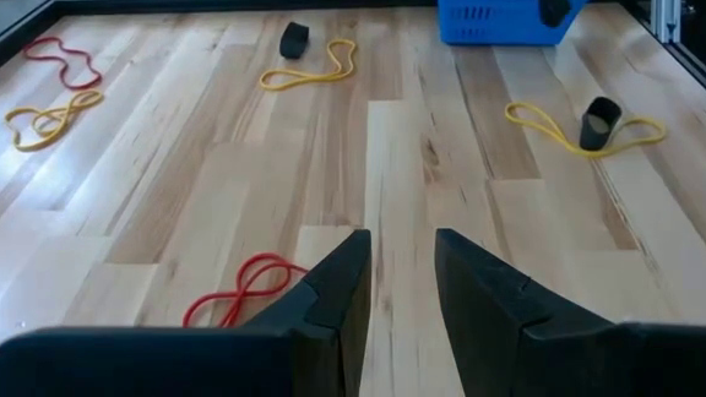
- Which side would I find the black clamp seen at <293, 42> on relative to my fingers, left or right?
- Left.
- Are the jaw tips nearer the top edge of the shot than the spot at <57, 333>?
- Yes.
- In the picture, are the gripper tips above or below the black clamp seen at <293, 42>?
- Below.
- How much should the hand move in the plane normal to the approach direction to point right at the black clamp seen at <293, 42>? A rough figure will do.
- Left 9 cm; up 5 cm.
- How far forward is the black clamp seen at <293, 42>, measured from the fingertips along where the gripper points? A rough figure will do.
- Approximately 35 cm.
